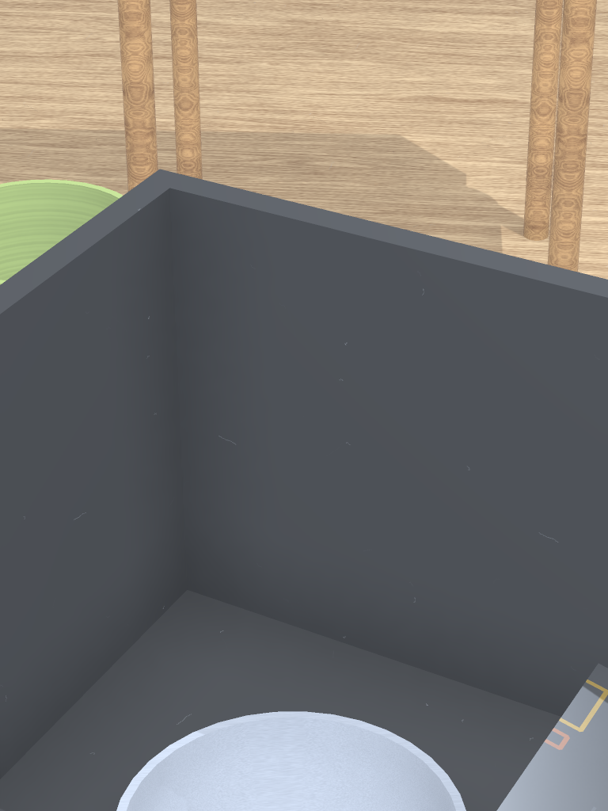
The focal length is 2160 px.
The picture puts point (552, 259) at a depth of 1.95 m.
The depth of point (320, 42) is 2.84 m.
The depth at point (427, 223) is 2.40 m.
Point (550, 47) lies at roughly 2.24 m from the camera.
